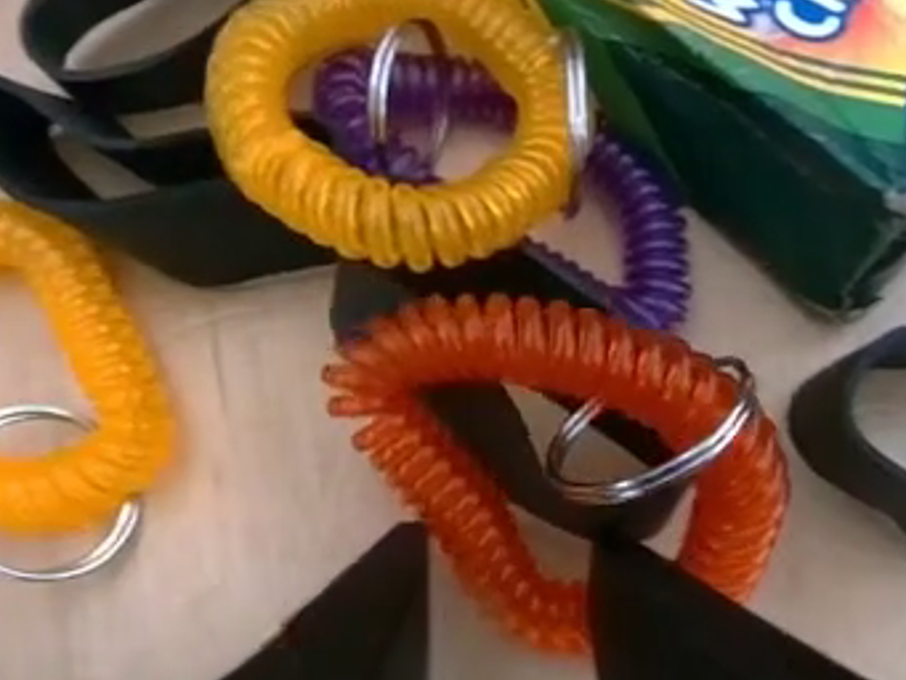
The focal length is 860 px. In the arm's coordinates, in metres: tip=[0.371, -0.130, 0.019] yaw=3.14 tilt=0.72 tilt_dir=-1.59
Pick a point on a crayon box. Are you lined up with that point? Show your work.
Crayon box: at (835, 62)
Where the gripper would land if lowered straight down: (501, 560)
Error right in the image ≈ 0.040 m
Error up in the image ≈ 0.056 m
Image right, in the arm's axes = (cos(yaw), sin(yaw)) = (cos(3.14), sin(3.14)) = (-1.000, 0.002)
Image up, in the arm's axes = (-sin(yaw), cos(yaw)) = (-0.002, -1.000)
Move = error right × image right + error up × image up = 0.040 × (-1.000, 0.002) + 0.056 × (-0.002, -1.000) = (-0.040, -0.056) m
Goal = tip + move = (0.371, -0.130) + (-0.040, -0.056) = (0.331, -0.186) m
Distance to move = √((-0.040)² + (-0.056)²) = 0.069 m
Lined up (within 0.02 m)? 0.069 ≥ 0.02, so no
